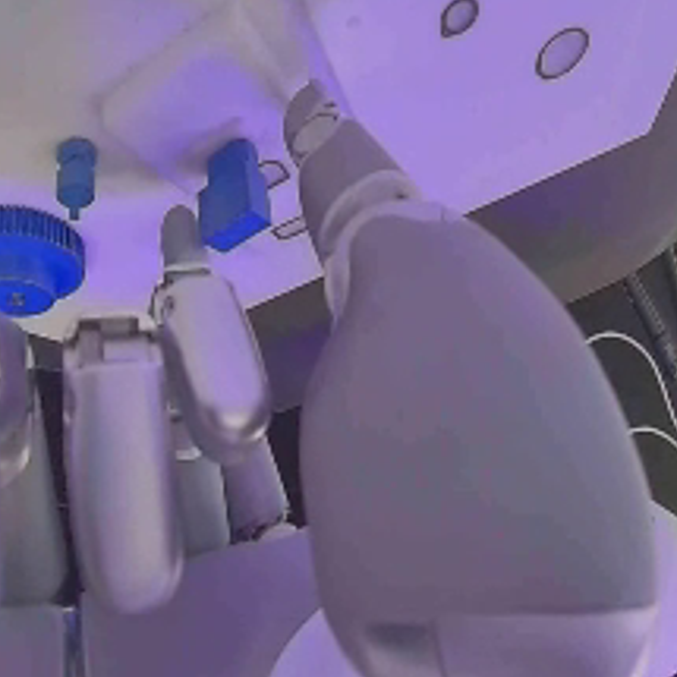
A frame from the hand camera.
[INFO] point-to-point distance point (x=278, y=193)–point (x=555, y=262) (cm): 31.4
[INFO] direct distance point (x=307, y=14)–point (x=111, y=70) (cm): 5.9
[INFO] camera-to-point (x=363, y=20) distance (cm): 10.6
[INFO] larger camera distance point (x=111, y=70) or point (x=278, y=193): point (x=278, y=193)
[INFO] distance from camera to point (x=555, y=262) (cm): 37.6
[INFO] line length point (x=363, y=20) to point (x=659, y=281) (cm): 73.0
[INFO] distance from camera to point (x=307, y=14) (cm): 10.5
